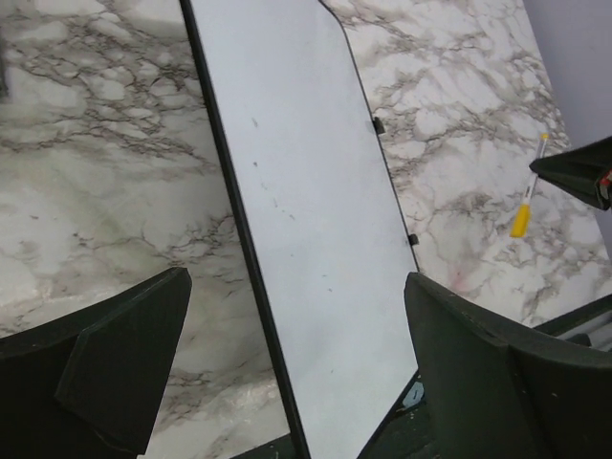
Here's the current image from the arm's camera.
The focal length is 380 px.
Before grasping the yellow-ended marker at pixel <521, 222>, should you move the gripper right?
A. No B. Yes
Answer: B. Yes
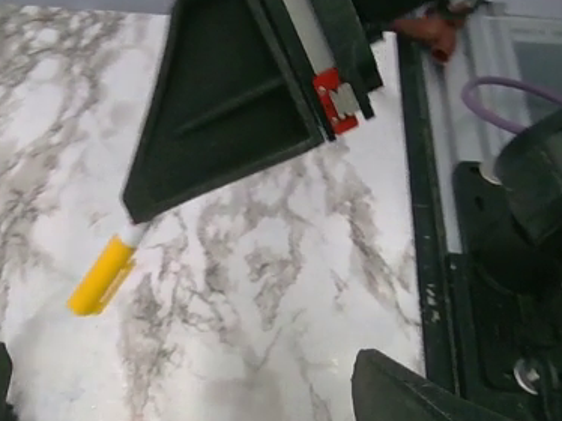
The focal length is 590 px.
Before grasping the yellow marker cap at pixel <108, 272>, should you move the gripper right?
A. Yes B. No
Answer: B. No
